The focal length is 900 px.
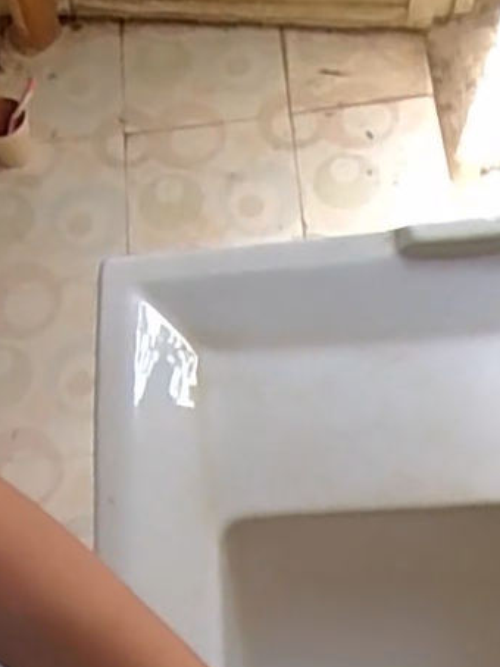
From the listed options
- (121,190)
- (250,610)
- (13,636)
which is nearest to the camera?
(13,636)

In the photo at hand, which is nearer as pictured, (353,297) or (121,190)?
(353,297)

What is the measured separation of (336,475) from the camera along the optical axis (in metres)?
0.57

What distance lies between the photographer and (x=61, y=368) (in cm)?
141.8

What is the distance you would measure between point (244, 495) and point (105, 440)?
9.4 cm

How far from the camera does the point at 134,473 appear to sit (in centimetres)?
54.9

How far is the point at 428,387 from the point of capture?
585 mm

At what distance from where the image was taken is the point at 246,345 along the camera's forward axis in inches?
23.54

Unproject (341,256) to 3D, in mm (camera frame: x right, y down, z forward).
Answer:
(59, -50, 604)

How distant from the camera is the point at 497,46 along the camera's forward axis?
1694 mm

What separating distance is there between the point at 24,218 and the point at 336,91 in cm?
58.3

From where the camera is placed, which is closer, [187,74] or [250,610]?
[250,610]

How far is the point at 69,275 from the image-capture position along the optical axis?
146.5 cm

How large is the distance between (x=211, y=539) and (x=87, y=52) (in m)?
1.30

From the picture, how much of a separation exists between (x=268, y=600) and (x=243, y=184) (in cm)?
106.1

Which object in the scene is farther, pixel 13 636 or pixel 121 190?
pixel 121 190

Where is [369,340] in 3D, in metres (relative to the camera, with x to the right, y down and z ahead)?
(0.076, 0.005, 0.596)

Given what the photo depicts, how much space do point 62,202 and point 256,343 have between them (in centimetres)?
101.6

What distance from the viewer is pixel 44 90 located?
1.62m

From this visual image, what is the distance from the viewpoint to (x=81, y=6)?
1.65 meters

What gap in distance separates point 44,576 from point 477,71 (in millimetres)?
1458

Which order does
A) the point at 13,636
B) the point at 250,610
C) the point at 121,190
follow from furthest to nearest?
the point at 121,190
the point at 250,610
the point at 13,636

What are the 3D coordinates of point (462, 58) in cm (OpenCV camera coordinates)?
(36.1, -47.3, 161.9)
